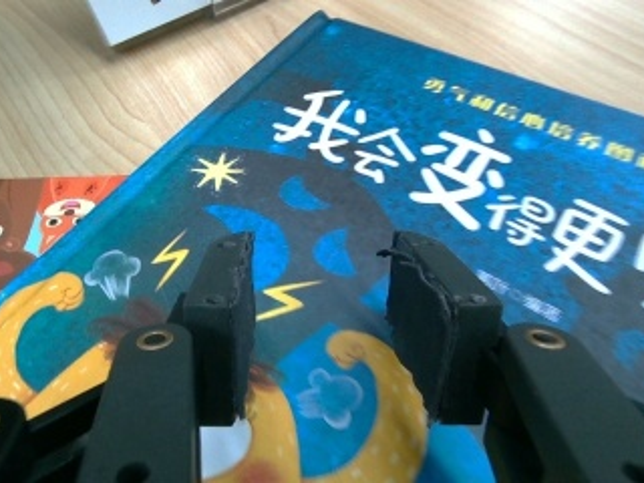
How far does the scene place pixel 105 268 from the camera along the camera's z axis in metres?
0.13

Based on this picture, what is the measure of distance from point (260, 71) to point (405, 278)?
12.4 cm

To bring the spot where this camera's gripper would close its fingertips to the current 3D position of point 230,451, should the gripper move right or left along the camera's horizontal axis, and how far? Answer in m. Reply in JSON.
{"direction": "left", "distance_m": 0.021}

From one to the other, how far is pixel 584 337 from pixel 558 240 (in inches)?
1.15

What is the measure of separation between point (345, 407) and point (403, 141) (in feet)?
0.30

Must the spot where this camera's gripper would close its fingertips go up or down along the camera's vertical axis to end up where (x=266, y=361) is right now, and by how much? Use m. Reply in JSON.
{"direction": "down", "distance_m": 0.024}

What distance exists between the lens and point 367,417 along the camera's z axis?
10.5 centimetres

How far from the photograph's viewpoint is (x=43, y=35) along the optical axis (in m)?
0.24

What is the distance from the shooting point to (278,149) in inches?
5.98

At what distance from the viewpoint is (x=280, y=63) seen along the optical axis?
179 mm

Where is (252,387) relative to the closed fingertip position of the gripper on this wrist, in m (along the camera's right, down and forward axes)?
(-0.017, 0.030, -0.004)

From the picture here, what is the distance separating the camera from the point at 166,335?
0.216 ft

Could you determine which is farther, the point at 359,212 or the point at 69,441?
the point at 359,212

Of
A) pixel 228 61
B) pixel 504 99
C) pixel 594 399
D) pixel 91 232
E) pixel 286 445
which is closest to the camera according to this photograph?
pixel 594 399

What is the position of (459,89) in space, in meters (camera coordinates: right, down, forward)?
(0.051, -0.057, 0.168)

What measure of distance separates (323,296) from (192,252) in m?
0.04

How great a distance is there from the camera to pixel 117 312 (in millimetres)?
119

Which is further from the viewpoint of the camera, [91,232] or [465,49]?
[465,49]

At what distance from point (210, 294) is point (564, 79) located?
21.5cm

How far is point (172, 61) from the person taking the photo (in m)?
0.23

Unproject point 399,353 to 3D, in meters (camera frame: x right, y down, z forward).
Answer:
(0.019, 0.027, 0.109)

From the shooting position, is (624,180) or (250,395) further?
(624,180)

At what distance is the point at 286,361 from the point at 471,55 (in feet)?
0.62

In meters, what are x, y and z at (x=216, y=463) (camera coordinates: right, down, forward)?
(-0.024, 0.051, 0.099)

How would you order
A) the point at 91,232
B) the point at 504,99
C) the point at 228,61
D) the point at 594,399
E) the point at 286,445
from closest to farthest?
the point at 594,399 → the point at 286,445 → the point at 91,232 → the point at 504,99 → the point at 228,61

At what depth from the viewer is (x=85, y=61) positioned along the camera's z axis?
229mm

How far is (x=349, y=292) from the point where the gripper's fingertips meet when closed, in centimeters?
1.5
